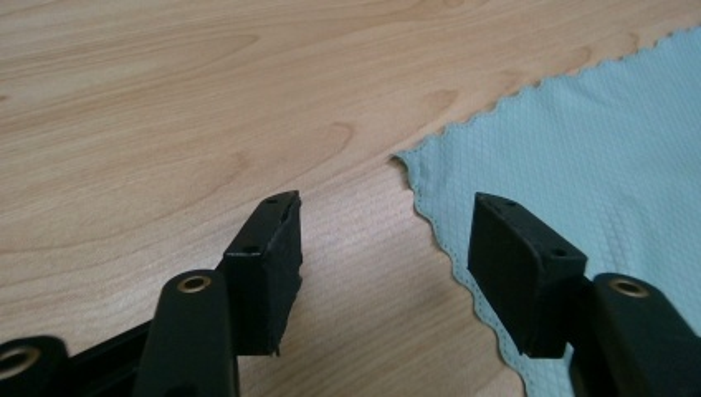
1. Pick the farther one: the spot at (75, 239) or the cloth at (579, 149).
The cloth at (579, 149).
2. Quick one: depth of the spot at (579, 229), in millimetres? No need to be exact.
About 129 millimetres.
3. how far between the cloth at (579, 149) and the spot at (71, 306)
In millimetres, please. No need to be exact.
About 188 millimetres.
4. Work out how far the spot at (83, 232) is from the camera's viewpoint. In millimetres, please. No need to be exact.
About 113 millimetres.
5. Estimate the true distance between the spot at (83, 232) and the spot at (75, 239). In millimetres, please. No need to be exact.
About 3 millimetres.
